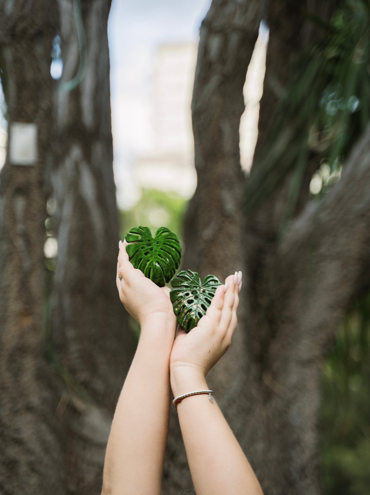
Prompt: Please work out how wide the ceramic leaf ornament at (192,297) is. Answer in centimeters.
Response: approx. 8.9 cm

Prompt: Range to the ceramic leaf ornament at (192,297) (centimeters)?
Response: approx. 94.2 cm

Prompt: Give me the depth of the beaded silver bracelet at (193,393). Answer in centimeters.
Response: approx. 84.7 cm

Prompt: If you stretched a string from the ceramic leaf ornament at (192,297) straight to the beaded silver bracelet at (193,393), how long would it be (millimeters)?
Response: approx. 159 mm

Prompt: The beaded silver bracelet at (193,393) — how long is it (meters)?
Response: approx. 0.059 m

